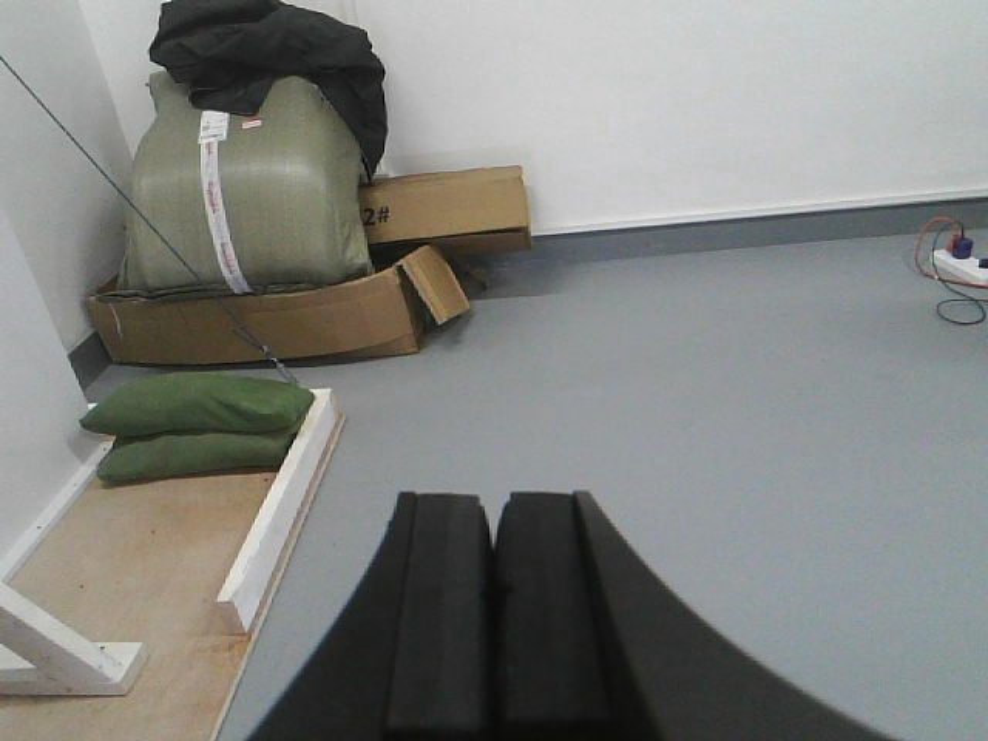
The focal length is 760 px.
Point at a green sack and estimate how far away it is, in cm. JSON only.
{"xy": [204, 400], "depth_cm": 162.2}
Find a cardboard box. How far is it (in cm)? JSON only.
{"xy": [375, 315], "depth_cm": 201.5}
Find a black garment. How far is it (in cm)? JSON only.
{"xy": [227, 47], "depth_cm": 197.9}
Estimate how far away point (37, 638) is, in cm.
114.5
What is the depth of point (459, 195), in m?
2.183
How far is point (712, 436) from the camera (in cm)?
162.7
